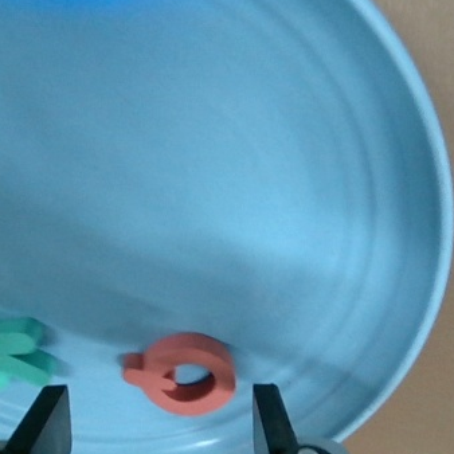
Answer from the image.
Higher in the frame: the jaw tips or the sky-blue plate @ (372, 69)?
the sky-blue plate @ (372, 69)
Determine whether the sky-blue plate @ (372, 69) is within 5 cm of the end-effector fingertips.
no
